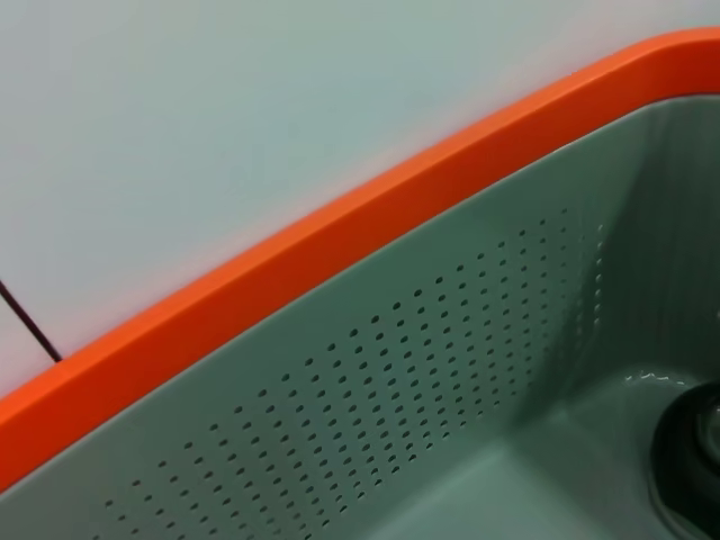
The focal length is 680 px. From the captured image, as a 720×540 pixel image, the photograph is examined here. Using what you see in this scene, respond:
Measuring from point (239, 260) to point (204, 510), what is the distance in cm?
10.2

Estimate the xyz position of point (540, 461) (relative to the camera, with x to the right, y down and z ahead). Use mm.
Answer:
(95, 95, 348)

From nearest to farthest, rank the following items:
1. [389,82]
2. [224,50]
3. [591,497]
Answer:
1. [224,50]
2. [389,82]
3. [591,497]

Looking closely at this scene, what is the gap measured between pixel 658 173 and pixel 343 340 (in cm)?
14.7

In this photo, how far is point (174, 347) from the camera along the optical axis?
0.212 metres

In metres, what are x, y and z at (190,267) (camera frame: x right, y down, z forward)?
(-0.051, -0.002, 0.218)

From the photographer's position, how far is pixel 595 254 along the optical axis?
304 millimetres

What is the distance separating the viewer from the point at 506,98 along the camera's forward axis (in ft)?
0.803

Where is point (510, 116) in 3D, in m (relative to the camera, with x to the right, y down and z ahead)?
(0.055, -0.055, 0.240)

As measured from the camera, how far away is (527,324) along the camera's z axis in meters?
0.310

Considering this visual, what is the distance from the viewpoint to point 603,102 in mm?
255

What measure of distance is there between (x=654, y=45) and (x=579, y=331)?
0.451 feet

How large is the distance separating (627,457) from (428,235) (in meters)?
0.177

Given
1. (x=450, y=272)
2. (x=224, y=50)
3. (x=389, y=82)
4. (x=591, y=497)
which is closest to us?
(x=224, y=50)

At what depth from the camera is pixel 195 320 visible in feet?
0.692

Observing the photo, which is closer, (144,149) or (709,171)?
(144,149)

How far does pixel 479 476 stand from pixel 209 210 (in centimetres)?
21.2

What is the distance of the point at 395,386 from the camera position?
0.285 meters

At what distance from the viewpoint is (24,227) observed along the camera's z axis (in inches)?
7.40

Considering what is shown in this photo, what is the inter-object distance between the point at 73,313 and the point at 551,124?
0.568 feet

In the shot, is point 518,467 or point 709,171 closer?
point 709,171

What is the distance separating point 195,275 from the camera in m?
0.218

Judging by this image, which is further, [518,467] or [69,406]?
[518,467]
